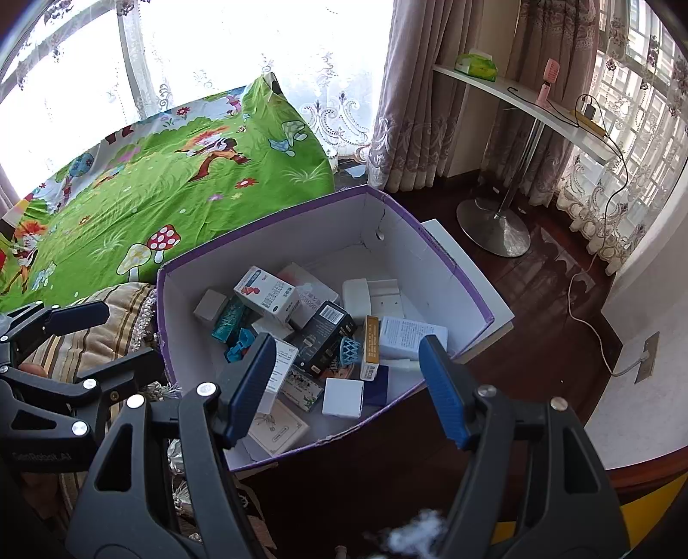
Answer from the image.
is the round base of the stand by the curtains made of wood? no, the round base is shiny metal.
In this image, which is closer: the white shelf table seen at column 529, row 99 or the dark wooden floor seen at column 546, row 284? The white shelf table
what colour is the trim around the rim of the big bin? it's purple.
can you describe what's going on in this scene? a gripper is held over an open bin full of small boxes and other little items. behind it there's a bright cartoon-print fabric in front of sheer curtains, and off to the right a narrow table stands by the window with a few things on it.
